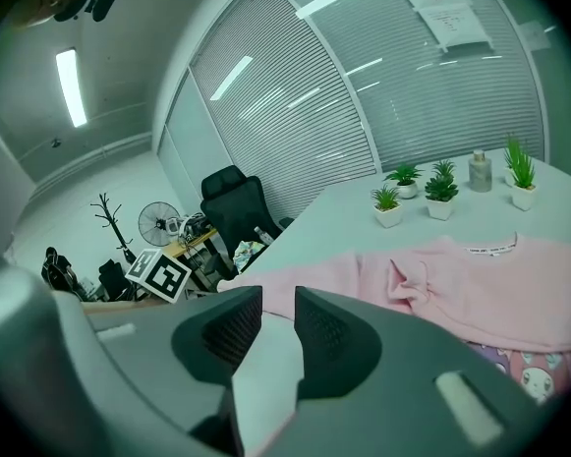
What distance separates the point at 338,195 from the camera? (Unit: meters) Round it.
The camera is 0.65 m from the point at 338,195.
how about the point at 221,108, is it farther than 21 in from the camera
yes
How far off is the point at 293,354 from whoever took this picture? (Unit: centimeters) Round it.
It's 17 cm away.
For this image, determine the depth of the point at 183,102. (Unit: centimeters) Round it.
114 cm.
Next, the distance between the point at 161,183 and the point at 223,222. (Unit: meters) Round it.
Close to 2.56 m.
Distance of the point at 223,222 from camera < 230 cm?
yes
